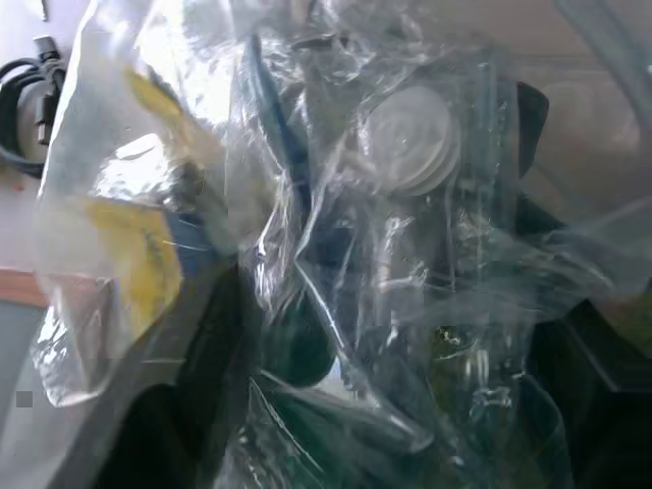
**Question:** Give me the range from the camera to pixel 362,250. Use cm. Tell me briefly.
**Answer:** It's about 6.9 centimeters away.

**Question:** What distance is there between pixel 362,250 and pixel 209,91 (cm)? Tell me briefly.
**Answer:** About 5.3 centimeters.

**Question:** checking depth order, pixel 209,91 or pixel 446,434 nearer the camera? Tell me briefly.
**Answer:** Should be pixel 446,434.

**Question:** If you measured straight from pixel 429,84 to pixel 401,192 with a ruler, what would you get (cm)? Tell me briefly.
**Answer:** approx 2.0 centimeters

